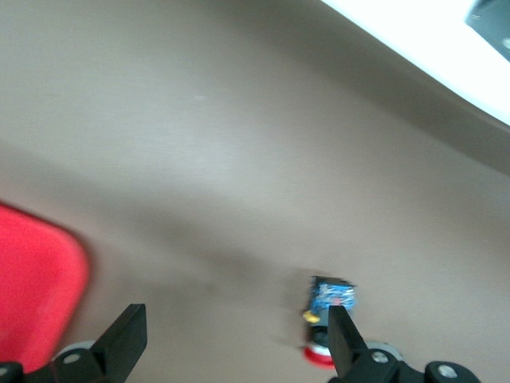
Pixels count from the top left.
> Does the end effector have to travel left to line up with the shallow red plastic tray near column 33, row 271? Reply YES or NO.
YES
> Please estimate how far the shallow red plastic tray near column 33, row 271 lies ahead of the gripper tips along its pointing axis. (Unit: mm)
I'd say 90 mm.
